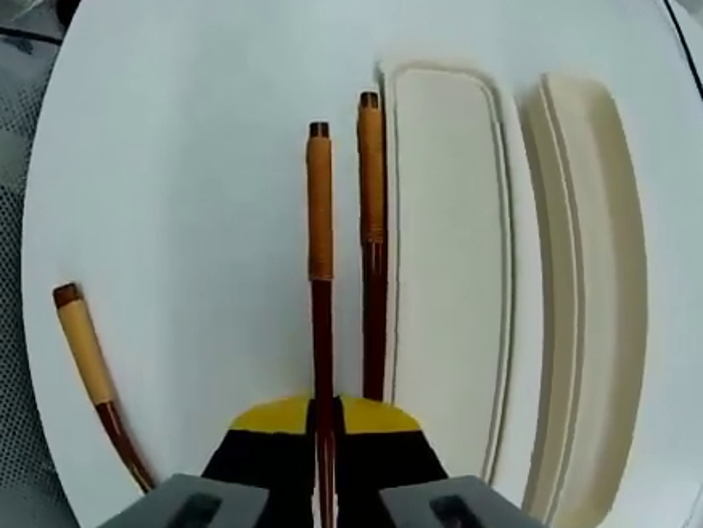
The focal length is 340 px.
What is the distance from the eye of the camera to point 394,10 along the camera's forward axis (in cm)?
14.0

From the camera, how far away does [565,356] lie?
124 mm

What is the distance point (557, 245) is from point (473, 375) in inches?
2.61

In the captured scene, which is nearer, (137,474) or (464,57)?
(137,474)

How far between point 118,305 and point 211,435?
0.068 meters

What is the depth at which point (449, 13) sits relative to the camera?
0.468 feet

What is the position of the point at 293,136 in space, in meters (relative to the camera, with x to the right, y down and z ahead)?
(-0.023, -0.052, 0.131)

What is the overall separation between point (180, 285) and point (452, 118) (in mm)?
135

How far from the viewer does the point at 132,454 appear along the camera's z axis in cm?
10.8

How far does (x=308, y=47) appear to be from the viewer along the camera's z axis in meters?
0.134

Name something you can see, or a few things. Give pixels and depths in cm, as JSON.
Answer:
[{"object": "white table", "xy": [189, 111], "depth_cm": 12.7}, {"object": "tray", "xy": [448, 272], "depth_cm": 13.1}, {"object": "wooden-handled utensil", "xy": [319, 239], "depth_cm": 12.6}]

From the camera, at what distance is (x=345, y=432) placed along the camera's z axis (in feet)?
0.292

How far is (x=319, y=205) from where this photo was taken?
12.7 cm

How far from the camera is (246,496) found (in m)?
0.058

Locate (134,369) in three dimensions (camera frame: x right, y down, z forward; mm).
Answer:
(-91, 47, 118)

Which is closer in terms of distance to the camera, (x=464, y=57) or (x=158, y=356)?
(x=158, y=356)

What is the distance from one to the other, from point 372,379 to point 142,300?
98 millimetres
